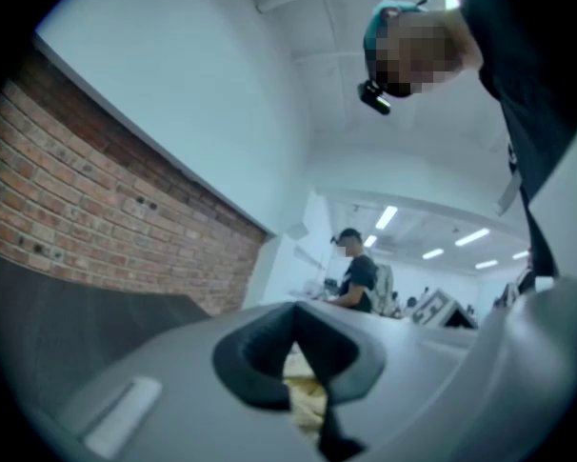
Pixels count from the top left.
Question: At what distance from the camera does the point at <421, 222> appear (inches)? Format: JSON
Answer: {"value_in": 112.8}

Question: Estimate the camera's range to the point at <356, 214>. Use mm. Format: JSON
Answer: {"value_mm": 3604}

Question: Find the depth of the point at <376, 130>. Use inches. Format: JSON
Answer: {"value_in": 60.2}

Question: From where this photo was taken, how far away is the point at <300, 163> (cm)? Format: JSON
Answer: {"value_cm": 157.7}

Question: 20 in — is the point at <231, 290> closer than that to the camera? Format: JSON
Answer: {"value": false}

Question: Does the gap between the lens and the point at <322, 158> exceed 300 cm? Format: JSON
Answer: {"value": false}

